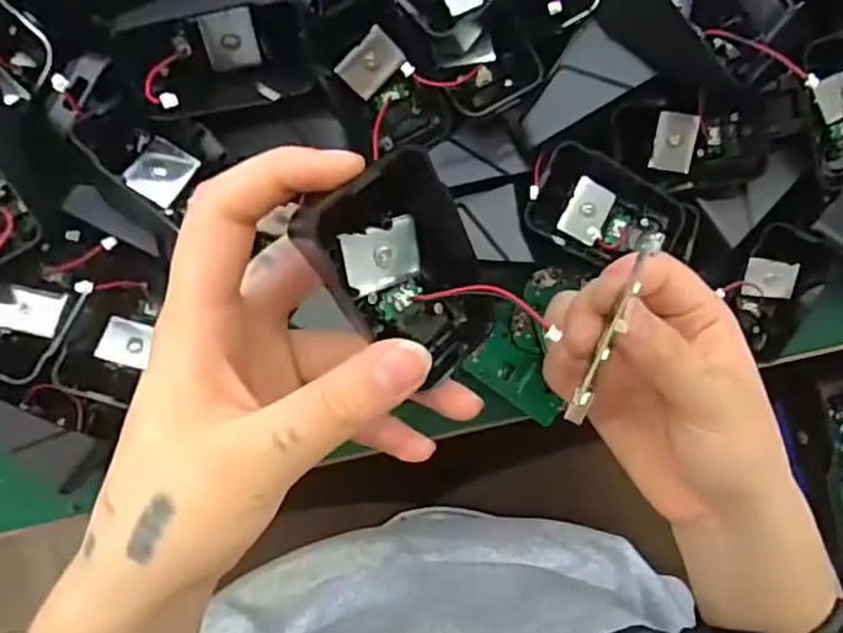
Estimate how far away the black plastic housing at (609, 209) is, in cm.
33.1
